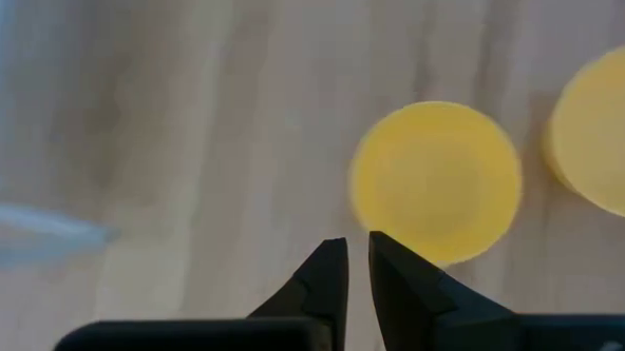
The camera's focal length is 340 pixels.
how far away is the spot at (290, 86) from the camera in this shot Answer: Around 32.4 centimetres
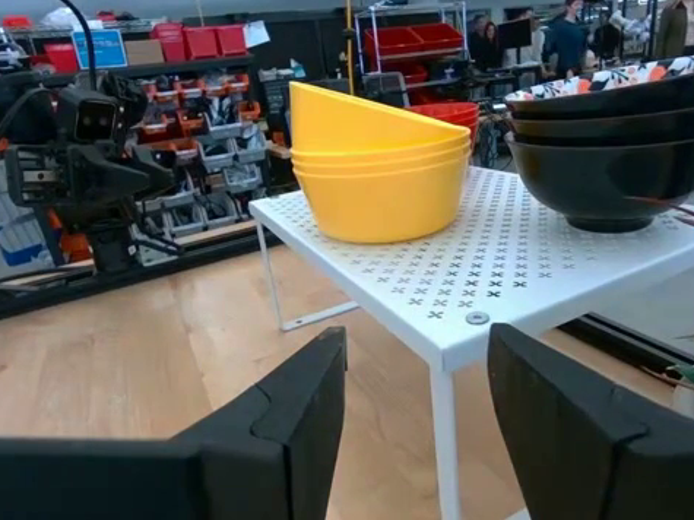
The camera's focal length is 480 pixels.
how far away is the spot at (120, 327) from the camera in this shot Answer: Around 55.6 centimetres
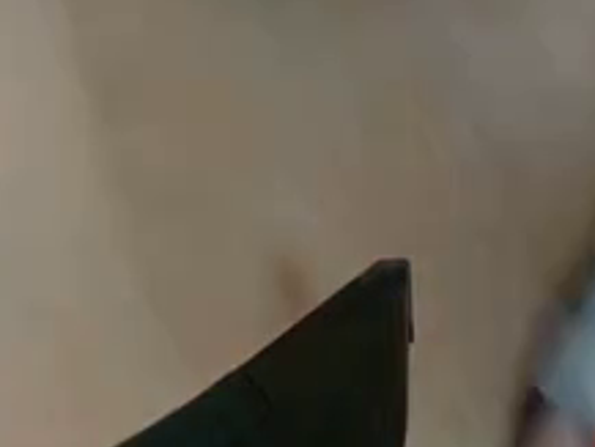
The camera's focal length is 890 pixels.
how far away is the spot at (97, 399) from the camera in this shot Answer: Around 16.9 centimetres
